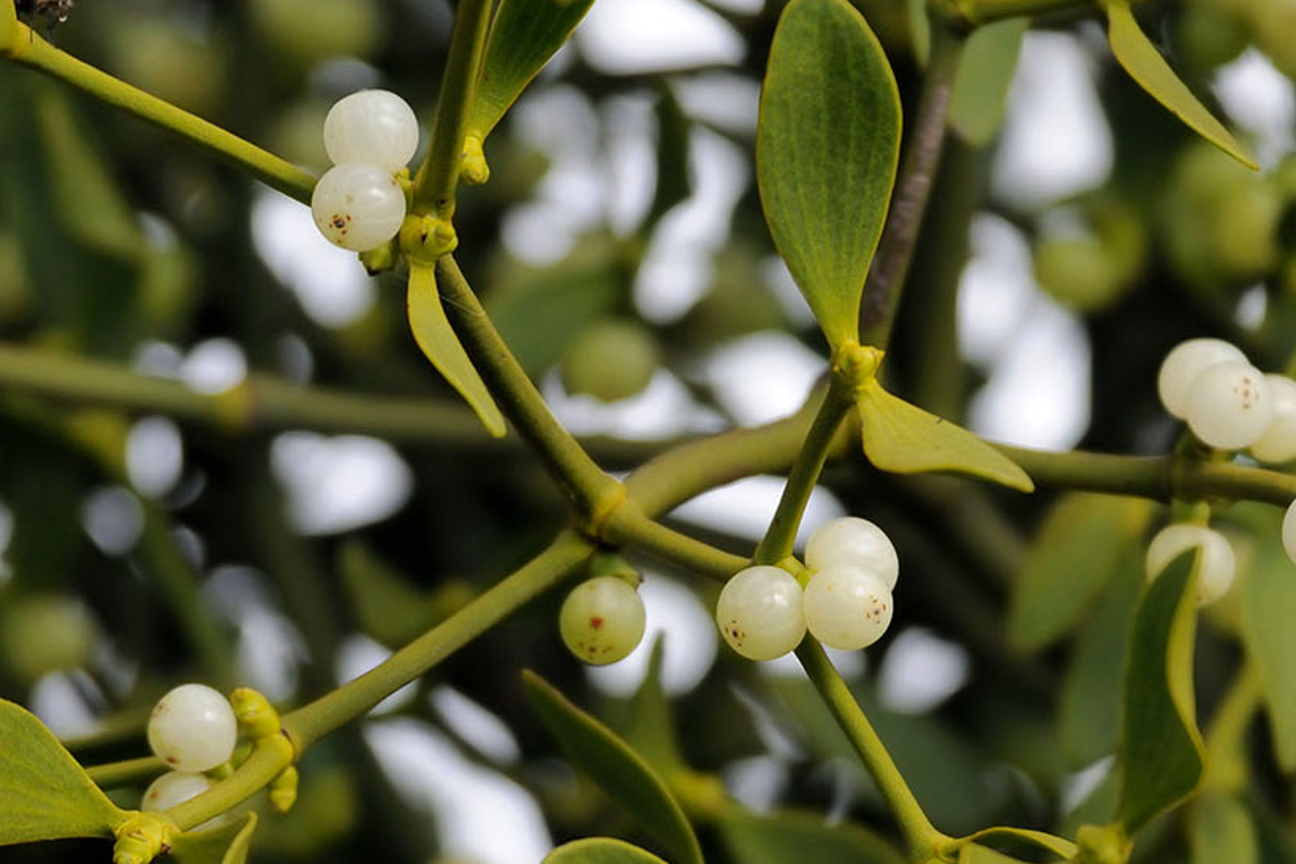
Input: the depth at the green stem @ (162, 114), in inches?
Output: About 10.0 in
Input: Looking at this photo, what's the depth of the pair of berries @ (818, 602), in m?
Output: About 0.272 m
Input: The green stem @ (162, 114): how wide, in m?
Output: About 0.002 m
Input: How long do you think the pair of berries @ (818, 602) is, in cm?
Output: About 1.8 cm
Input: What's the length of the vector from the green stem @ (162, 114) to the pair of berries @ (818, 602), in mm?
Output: About 72 mm
